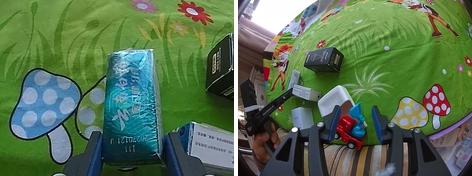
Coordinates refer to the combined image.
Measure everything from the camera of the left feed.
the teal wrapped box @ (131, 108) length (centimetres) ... 6.4
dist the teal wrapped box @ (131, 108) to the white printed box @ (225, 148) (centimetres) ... 6.8
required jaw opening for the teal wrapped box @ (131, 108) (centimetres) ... 2.9
